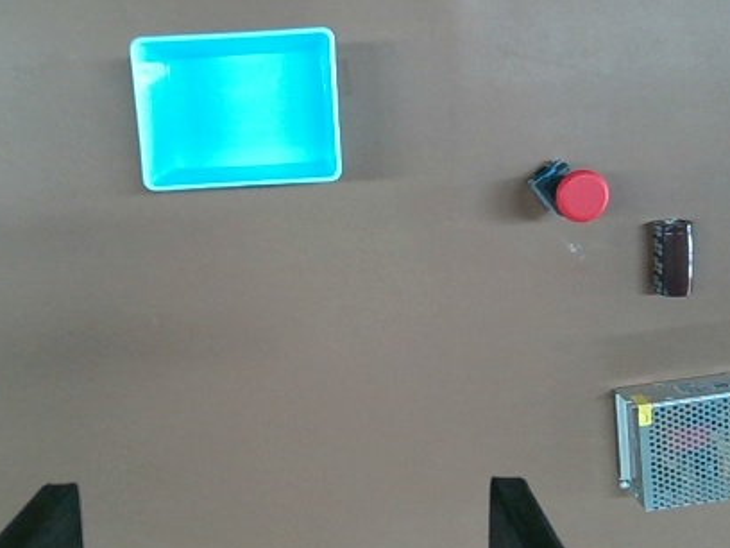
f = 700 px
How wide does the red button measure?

40 millimeters

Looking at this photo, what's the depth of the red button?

505 millimeters

